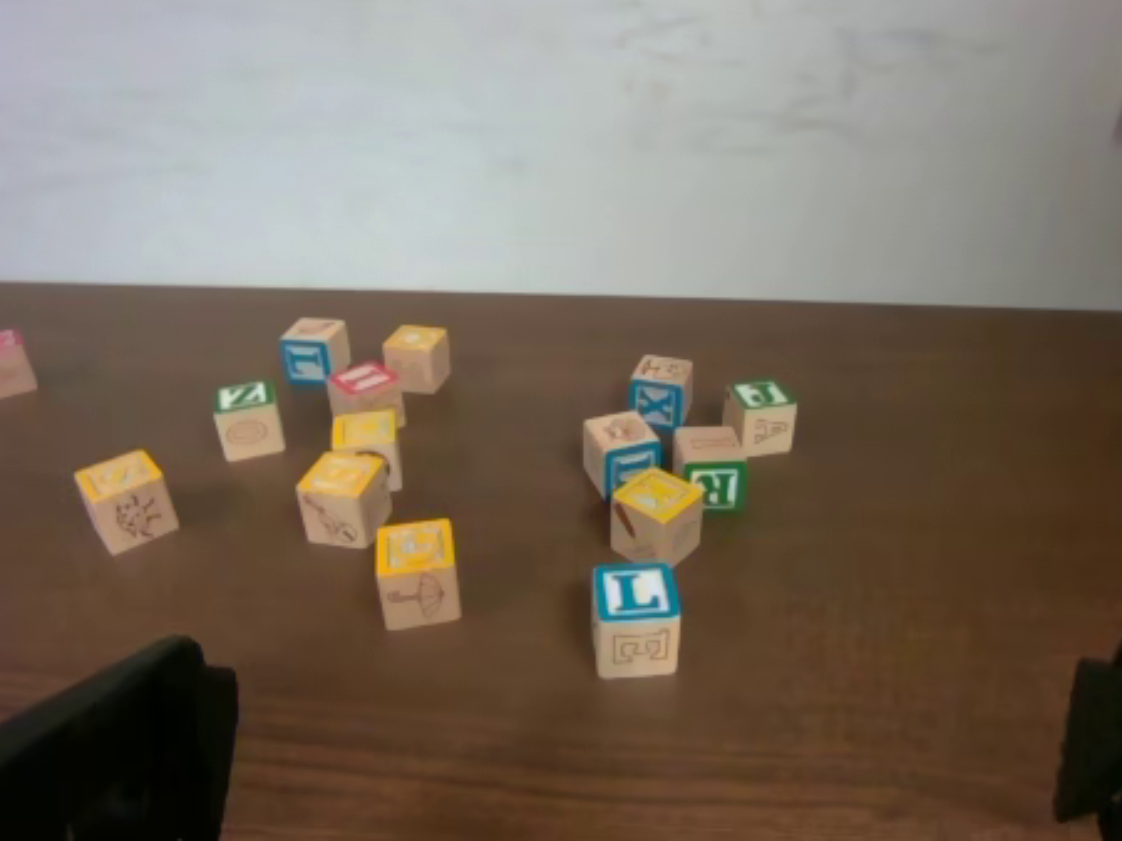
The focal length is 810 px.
If the cube @ 346,502 and the plain wooden block @ 120,482 traded places, would the cube @ 346,502 then be on the right or left of the plain wooden block @ 120,482 in the photo? -> Left
In Hebrew reading order, which of the plain wooden block @ 120,482 or the cube @ 346,502 would be read first? -> The cube
